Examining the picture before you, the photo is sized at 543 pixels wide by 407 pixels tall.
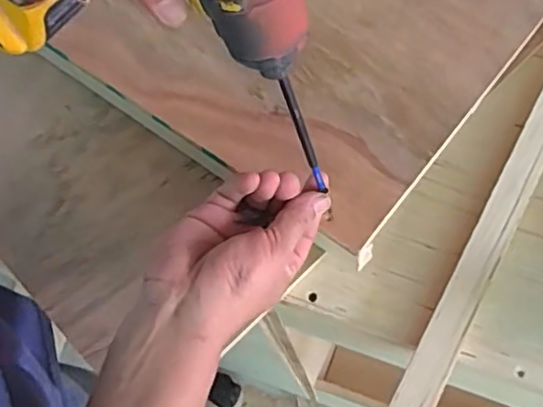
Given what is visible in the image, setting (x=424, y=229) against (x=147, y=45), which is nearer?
(x=424, y=229)

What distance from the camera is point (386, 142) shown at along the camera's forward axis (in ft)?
1.653

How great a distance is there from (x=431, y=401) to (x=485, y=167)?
0.694 feet

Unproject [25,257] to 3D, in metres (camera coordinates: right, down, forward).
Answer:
(-0.200, 0.044, 0.544)

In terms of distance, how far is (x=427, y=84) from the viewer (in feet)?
1.742

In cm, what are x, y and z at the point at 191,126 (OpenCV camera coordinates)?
(-6.5, -6.6, 52.9)

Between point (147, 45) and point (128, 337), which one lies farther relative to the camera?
point (147, 45)

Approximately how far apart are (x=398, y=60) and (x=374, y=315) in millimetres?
232

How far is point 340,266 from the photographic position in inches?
20.00

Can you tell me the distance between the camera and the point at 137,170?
56.0 cm

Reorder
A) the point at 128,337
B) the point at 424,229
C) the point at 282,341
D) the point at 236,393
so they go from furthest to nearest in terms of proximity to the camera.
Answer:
the point at 236,393 > the point at 282,341 > the point at 424,229 > the point at 128,337

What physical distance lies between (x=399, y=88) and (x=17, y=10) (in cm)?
29.8

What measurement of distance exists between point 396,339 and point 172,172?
0.241 meters

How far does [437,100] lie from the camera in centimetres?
52.0

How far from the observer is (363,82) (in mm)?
535

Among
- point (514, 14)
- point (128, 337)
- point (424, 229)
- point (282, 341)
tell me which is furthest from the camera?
point (282, 341)

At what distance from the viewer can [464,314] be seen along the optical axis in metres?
0.459

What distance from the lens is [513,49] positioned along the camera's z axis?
0.544m

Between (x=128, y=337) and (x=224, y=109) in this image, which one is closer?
(x=128, y=337)

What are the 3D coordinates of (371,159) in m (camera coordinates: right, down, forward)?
(0.082, -0.036, 0.493)

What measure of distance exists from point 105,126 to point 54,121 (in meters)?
0.049

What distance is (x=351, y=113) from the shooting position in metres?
0.521

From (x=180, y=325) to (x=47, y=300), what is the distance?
18.7cm
